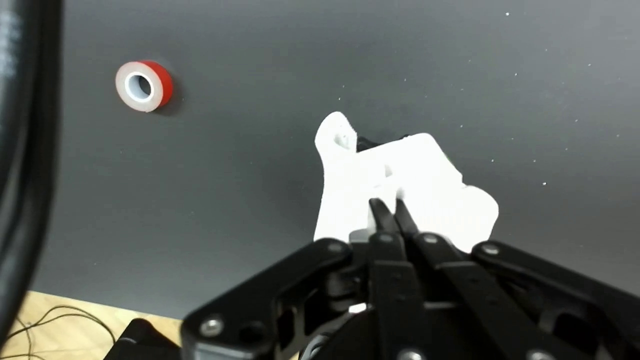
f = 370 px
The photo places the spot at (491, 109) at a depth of 40cm.
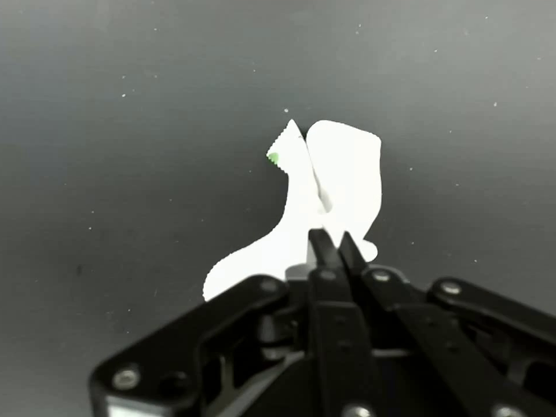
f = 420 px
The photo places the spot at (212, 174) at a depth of 33cm.
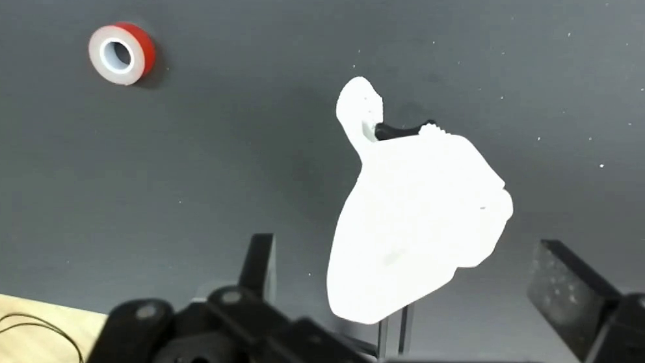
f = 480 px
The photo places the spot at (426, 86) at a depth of 45cm.
